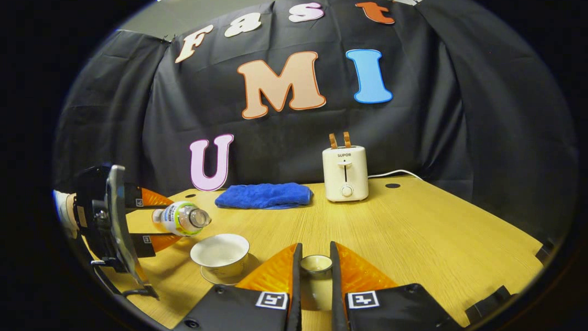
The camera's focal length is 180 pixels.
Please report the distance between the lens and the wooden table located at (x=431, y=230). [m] roughly 0.235 m
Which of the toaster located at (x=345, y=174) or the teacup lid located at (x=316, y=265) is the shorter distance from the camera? the teacup lid
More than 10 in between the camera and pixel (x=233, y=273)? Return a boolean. false
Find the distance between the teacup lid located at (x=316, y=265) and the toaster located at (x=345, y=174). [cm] roughly 40.0 cm
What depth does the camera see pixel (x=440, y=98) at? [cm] roughly 52.5 cm
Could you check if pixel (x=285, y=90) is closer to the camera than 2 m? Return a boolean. true
